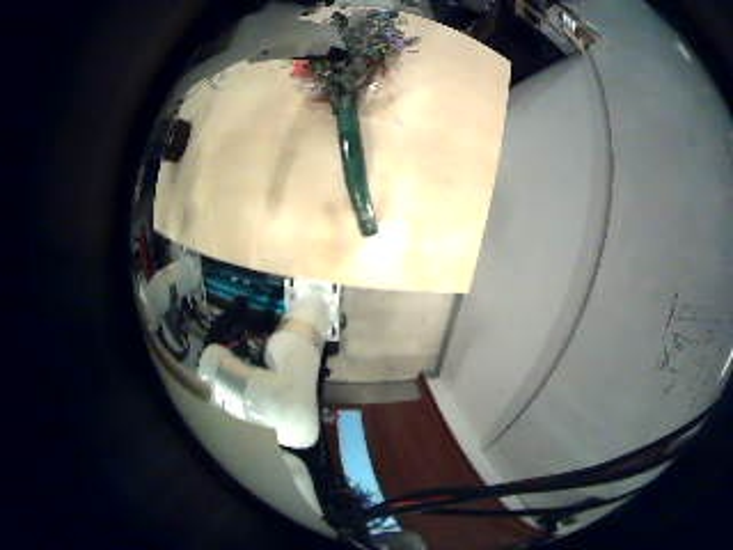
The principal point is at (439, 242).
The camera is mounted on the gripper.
Can you estimate how far the spot at pixel (502, 168) is from the spot at pixel (424, 331)? Give it in inches. No need to be exact.
The vector from the spot at pixel (424, 331) to the spot at pixel (502, 168) has a length of 50 in.
Which of the spot at pixel (498, 147) or the spot at pixel (539, 271) is the shorter distance from the camera?
Of the spot at pixel (498, 147) and the spot at pixel (539, 271), the shallower in depth is the spot at pixel (498, 147).
How far would I have to move to get from the spot at pixel (415, 241) to the spot at pixel (324, 360) in a straight line? Give it in inches. No need to be exact.
The distance separating the spot at pixel (415, 241) and the spot at pixel (324, 360) is roughly 31 in.
Find the real distance, not the image one, between the spot at pixel (539, 271) and the spot at pixel (418, 335). Give it in inches. No need to be exact.
Measured in 3D, the distance from the spot at pixel (539, 271) to the spot at pixel (418, 335) is 38 in.
the depth at the spot at pixel (415, 241)? Give it in inches. No need to be exact.
The z-distance from the camera to the spot at pixel (415, 241) is 15 in.
Find the distance between the spot at pixel (424, 331) and the camera. Give it in inches. No need to be exact.
Seen from the camera, the spot at pixel (424, 331) lies at a depth of 47 in.
